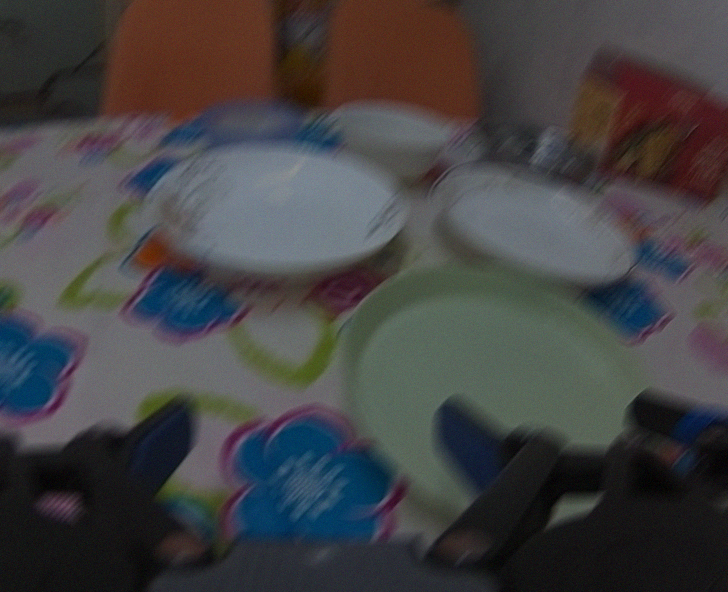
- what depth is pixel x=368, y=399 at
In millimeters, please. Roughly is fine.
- 228mm
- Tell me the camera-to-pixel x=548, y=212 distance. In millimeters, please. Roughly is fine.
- 411mm
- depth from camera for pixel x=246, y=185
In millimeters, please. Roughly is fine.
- 371mm
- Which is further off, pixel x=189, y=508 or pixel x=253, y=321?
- Pixel x=253, y=321
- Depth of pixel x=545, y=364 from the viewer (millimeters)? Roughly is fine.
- 266mm
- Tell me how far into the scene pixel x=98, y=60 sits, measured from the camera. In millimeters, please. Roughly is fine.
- 1187mm
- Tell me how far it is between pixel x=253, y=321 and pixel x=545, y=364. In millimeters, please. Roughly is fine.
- 170mm
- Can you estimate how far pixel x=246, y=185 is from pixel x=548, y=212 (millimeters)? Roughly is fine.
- 267mm
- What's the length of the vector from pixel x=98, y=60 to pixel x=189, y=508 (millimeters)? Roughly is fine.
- 1505mm
